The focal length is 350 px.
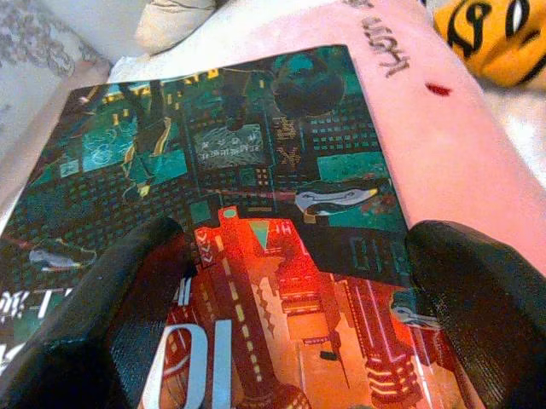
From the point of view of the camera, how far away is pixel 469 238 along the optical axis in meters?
0.079

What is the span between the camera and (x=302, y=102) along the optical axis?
13.6 centimetres

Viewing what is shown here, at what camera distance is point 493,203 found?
0.358 feet

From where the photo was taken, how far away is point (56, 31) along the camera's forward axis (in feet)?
3.396

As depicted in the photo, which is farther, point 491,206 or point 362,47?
point 362,47

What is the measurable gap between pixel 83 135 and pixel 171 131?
3.9 cm

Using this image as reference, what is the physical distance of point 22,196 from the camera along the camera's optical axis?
0.127m

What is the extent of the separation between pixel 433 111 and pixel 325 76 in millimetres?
44

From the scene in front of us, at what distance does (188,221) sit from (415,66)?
0.114 m

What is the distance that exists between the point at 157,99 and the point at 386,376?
0.440ft

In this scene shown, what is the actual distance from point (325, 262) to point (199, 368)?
45 millimetres

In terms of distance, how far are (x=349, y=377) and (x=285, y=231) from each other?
4.4cm

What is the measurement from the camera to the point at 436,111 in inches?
5.16

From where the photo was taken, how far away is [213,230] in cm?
11.4

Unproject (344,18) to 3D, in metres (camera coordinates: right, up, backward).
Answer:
(0.039, 0.098, -0.185)

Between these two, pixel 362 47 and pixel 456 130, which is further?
pixel 362 47

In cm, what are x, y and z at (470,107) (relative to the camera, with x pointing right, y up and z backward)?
(7.7, 3.6, -13.3)

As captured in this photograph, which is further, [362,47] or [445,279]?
[362,47]

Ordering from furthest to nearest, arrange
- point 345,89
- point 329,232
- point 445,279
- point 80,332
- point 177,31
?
point 177,31, point 345,89, point 329,232, point 445,279, point 80,332

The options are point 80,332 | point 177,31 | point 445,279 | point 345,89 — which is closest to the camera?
point 80,332

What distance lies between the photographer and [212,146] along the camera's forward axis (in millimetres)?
131

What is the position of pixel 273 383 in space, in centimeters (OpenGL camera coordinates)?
(0.0, -4.6, -8.8)

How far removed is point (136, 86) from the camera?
157 millimetres
